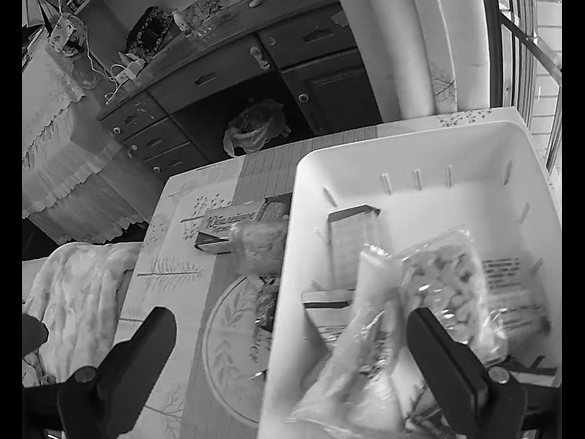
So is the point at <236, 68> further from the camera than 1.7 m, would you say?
no
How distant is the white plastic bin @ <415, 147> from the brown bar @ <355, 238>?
The direct distance between the brown bar @ <355, 238> and the white plastic bin @ <415, 147> works out to 0.118 m.
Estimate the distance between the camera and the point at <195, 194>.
The camera sees the point at <195, 194> at a depth of 0.537 m.
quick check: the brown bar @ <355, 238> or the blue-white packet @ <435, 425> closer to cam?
Between the brown bar @ <355, 238> and the blue-white packet @ <435, 425>, the one that comes first in depth is the blue-white packet.
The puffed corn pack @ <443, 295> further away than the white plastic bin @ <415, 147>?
no
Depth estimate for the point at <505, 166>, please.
In camera coordinates, the point at <505, 166> has a depth of 0.280 m.
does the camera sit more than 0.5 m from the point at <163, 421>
no
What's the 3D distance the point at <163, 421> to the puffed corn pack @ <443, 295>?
Going straight from the point at <163, 421> to the puffed corn pack @ <443, 295> covers 0.378 m.
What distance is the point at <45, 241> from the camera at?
Seen from the camera, the point at <45, 241> lies at a depth of 2.160 m.
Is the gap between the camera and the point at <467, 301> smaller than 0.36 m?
yes
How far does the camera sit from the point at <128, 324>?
From the viewpoint of this photo, the point at <128, 324> is 0.447 m away.
